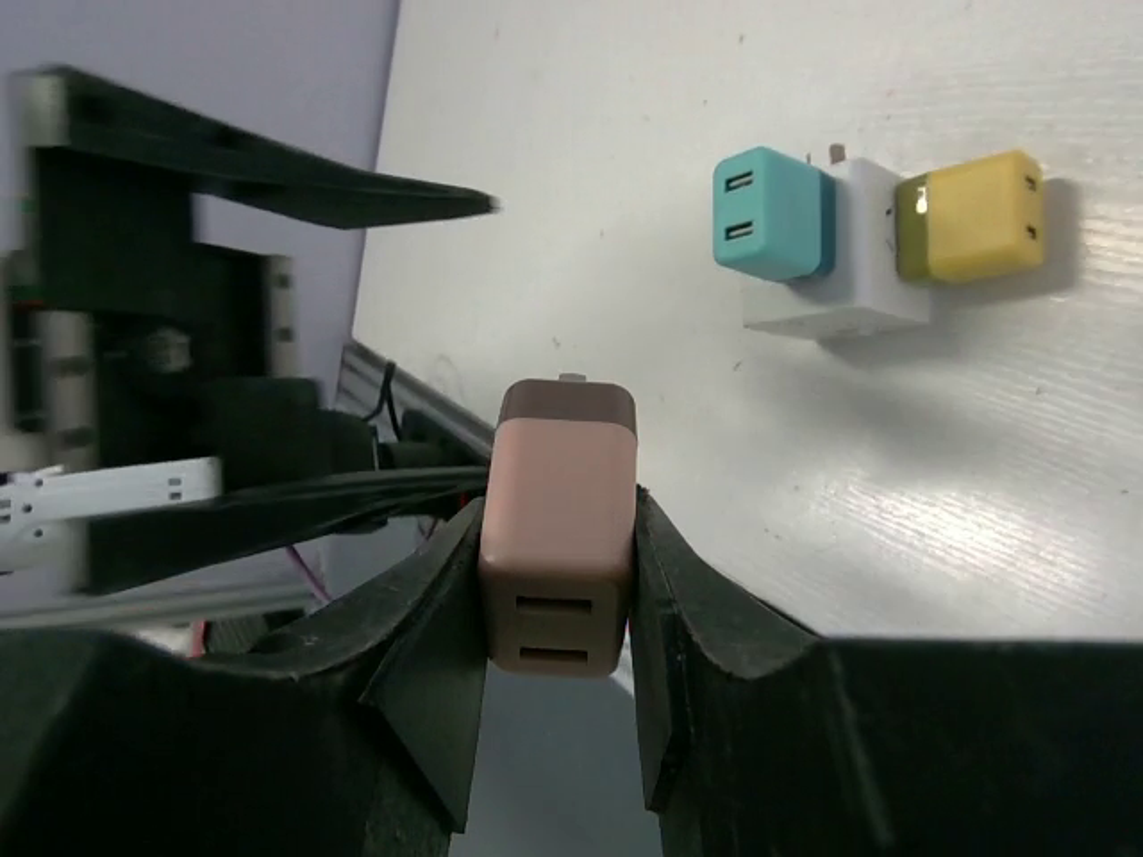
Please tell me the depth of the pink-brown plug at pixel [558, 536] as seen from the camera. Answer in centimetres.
11.8 cm
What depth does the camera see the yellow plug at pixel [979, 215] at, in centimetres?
25.0 cm
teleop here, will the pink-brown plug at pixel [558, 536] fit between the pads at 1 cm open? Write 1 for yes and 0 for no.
0
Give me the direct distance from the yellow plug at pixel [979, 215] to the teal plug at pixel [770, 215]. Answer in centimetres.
7.9 cm
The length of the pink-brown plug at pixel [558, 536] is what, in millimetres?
56 mm
